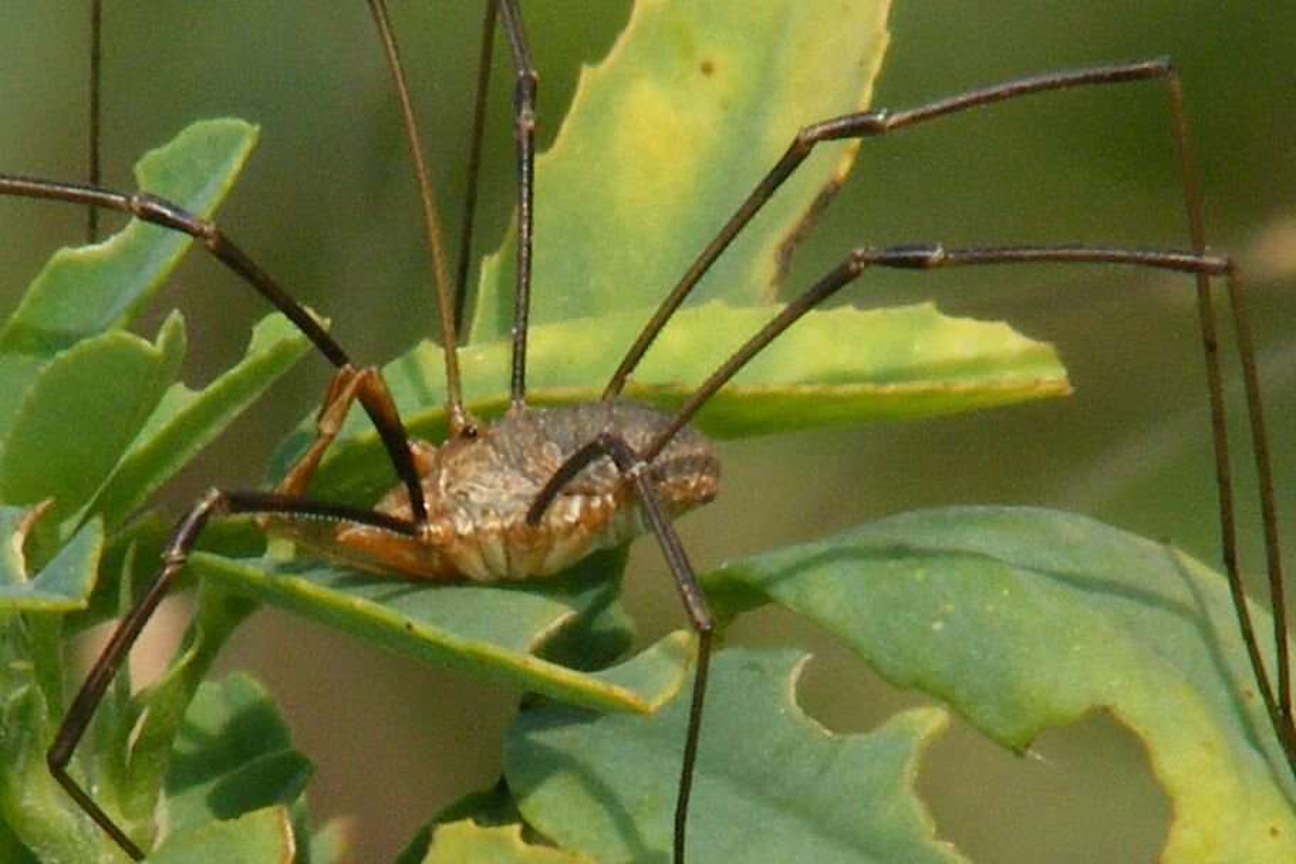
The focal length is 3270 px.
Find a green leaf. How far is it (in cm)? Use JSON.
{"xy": [692, 350], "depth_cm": 6.4}
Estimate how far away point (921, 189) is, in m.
0.095
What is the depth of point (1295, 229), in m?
0.088
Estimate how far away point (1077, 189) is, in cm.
9.3
